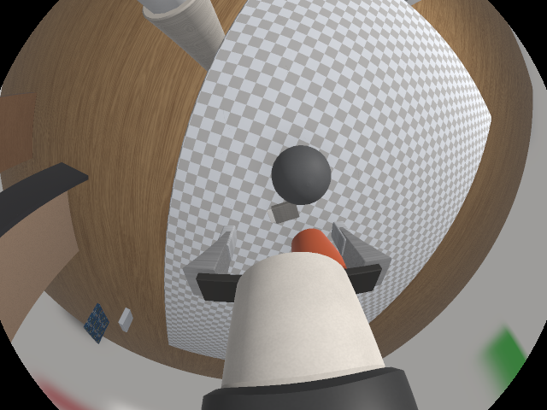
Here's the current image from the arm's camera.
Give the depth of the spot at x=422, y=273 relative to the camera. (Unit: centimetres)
Around 143.3 cm
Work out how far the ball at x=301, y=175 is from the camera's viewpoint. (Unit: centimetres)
Around 17.0 cm
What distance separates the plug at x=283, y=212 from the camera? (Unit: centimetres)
Around 24.7 cm
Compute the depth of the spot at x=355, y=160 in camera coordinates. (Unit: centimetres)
Around 23.2 cm
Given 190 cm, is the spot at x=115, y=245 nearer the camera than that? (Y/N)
Y
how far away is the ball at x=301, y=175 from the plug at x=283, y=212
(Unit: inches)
Around 3.4 in
